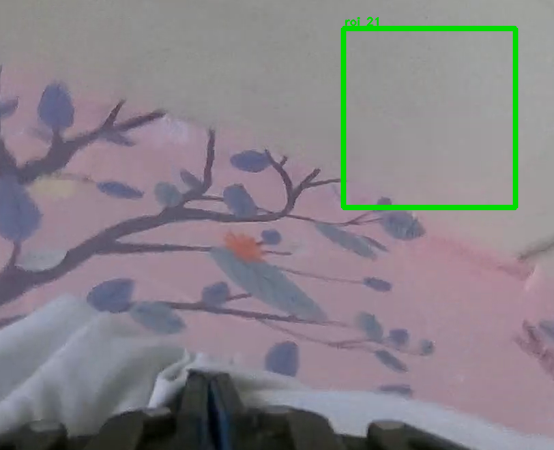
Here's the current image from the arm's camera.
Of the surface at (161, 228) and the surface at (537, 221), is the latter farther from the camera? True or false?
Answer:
True
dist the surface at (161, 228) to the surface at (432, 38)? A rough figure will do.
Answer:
About 10 inches, straight-line.
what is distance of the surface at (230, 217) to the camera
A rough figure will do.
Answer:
Maybe 13 inches.
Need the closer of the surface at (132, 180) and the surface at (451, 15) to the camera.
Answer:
Looks like the surface at (132, 180).
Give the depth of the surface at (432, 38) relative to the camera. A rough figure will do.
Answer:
15 inches, roughly.
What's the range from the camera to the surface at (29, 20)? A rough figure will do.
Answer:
Estimated at 13 inches.
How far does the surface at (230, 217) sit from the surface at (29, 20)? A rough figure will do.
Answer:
I'd say 8 inches.
